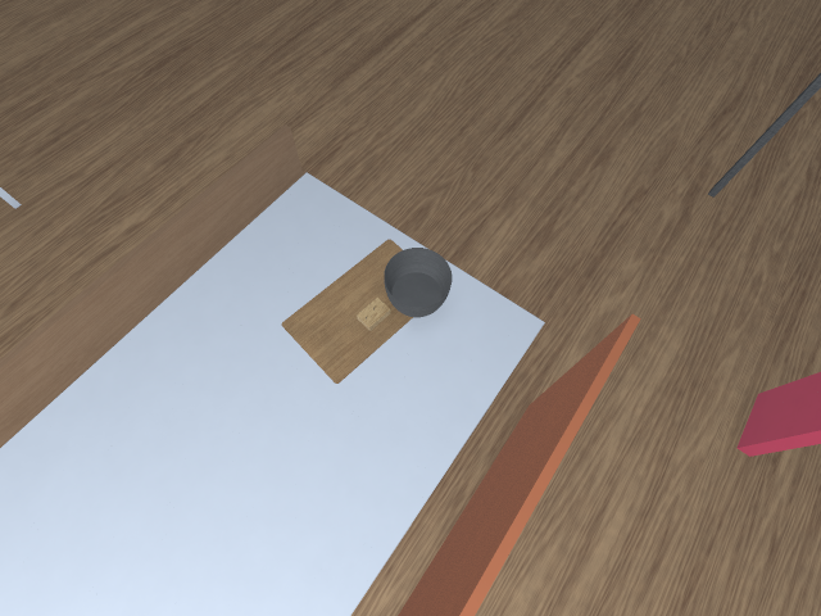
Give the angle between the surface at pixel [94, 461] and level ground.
approx. 0°
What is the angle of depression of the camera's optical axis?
approx. 64°
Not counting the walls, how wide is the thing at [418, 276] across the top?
approx. 7 inches
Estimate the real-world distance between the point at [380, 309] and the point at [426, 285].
approx. 6 inches
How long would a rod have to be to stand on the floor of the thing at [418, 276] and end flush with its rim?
approx. 4 inches
